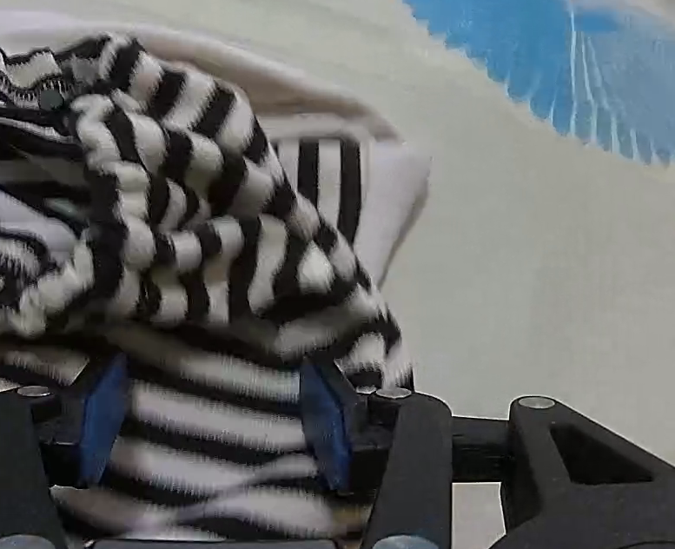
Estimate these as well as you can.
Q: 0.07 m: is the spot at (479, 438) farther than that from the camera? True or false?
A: True
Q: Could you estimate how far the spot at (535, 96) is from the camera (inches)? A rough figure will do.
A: 13 in
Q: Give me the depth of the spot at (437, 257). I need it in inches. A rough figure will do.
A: 10 in
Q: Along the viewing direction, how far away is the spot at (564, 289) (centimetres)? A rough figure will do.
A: 27 cm
